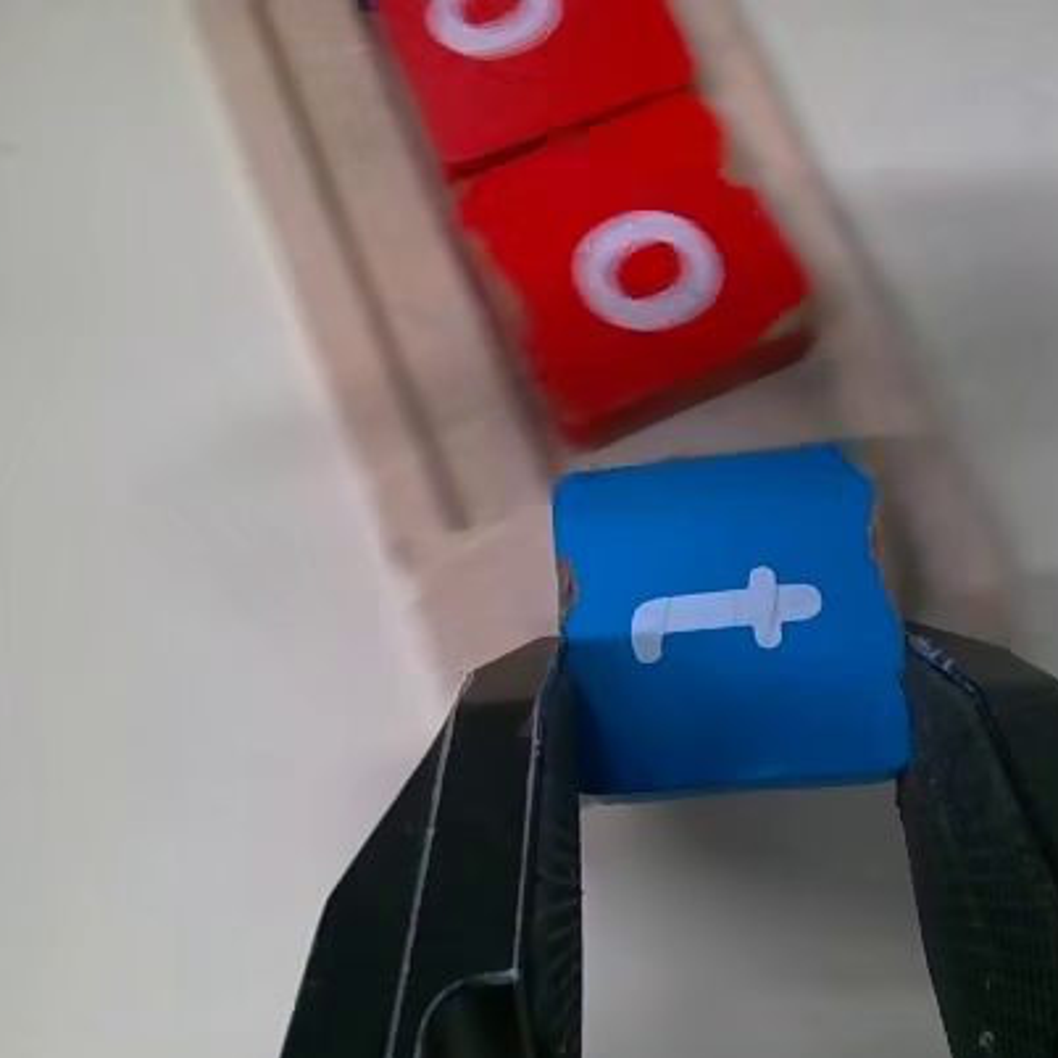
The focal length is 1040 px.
- From the camera's point of view, is the wooden tray @ (459,459) or the small blue block @ (732,638) farther away?
- The wooden tray.
- how wide would u say the small blue block @ (732,638) is
- 0.029 metres.
